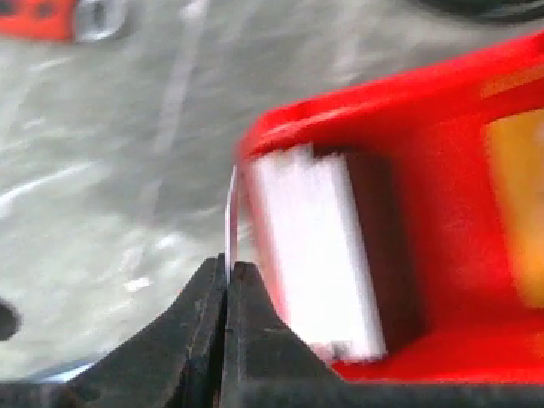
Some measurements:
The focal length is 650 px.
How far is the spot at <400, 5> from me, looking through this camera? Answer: ~31.0cm
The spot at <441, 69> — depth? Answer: ~23.2cm
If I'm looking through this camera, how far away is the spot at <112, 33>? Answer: ~37.6cm
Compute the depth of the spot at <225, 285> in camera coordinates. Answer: ~12.3cm
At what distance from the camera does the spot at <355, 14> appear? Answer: ~31.9cm
